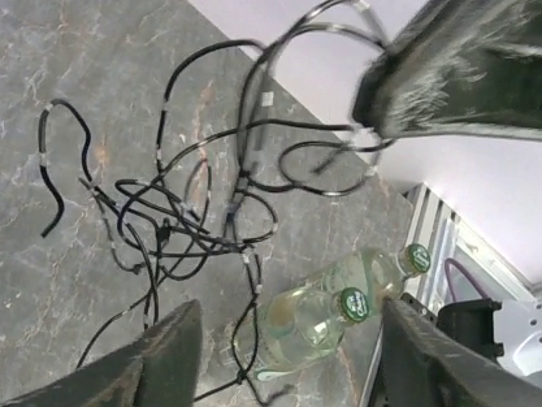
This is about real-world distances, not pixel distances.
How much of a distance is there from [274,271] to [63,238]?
21.8 centimetres

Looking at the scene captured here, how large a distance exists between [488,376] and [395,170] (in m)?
0.710

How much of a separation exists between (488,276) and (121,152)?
58.2cm

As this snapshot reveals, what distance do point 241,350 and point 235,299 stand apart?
0.083 m

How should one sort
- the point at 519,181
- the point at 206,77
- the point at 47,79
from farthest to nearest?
the point at 519,181, the point at 206,77, the point at 47,79

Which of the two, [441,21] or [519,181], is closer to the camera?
[441,21]

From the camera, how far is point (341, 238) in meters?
0.637

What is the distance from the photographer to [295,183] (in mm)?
628

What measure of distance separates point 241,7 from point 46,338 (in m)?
0.488

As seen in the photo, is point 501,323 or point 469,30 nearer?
point 469,30

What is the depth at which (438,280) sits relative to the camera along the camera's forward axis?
70.7 cm

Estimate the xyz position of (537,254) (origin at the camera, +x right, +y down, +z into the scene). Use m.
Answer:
(0.431, 0.082, 0.796)

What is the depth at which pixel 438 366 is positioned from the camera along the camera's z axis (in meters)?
0.090

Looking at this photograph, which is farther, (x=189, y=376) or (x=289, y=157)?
(x=289, y=157)

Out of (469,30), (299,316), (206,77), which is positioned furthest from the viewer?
(206,77)

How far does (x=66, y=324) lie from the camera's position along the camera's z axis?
16.35 inches

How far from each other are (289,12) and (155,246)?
0.367 m

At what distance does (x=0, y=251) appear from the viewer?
413 mm

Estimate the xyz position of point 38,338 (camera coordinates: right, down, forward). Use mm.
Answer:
(-182, 106, 398)

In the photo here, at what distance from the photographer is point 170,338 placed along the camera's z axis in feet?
0.365

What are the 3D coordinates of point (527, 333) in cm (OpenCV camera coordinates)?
(23.7, 12.0, 45.0)

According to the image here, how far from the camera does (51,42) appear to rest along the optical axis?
0.528 m

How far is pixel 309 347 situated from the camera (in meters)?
0.389
